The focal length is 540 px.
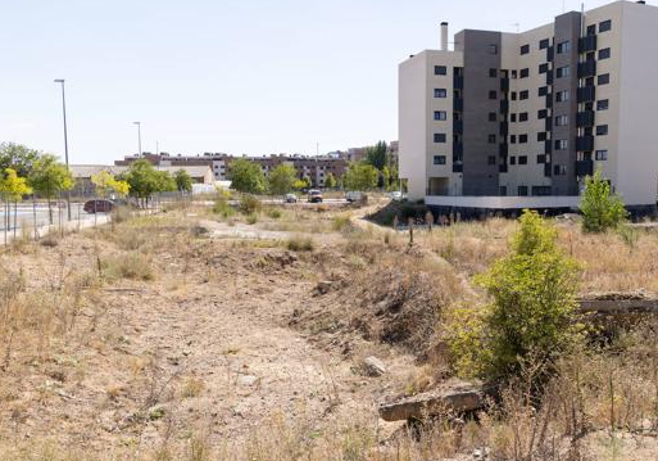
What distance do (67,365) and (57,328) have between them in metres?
1.92

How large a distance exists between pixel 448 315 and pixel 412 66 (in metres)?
53.2

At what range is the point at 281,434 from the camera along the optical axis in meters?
7.13

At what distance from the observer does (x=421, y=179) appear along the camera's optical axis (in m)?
57.3

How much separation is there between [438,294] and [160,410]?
21.2ft

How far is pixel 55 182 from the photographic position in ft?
112

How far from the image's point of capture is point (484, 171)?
58.2 meters

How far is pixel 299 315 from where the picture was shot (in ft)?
49.0

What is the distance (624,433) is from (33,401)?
8.19 meters

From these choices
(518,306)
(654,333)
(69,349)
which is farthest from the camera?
(69,349)

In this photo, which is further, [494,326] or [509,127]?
[509,127]

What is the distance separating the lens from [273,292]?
17960 mm

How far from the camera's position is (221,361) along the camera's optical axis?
1137 cm

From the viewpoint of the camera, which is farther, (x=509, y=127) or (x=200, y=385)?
(x=509, y=127)

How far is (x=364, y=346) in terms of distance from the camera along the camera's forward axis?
39.5ft

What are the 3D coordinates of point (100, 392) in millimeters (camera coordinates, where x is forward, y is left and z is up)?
(9357, 3926, -2782)

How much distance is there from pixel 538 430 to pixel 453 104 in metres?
55.2

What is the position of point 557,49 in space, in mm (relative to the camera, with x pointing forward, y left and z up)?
(53002, -22375, 17709)

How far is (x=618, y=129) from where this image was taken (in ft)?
158

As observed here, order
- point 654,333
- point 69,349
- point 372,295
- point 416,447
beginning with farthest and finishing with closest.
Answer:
point 372,295, point 69,349, point 654,333, point 416,447

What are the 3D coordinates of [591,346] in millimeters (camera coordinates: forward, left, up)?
(8246, -4039, -1774)

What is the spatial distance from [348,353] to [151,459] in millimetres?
6149

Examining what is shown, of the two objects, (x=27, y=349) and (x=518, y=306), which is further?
(x=27, y=349)
